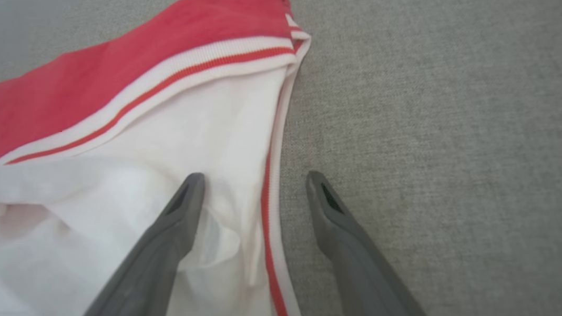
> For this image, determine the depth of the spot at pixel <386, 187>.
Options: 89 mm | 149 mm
89 mm
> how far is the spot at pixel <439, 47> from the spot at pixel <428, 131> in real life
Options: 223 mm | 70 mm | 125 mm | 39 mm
39 mm
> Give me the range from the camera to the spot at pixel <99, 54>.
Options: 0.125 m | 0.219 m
0.125 m
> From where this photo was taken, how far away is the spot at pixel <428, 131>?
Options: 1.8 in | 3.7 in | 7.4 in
3.7 in
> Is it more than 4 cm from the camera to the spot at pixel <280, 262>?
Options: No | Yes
Yes
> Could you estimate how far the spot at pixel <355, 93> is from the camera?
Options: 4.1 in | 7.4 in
4.1 in
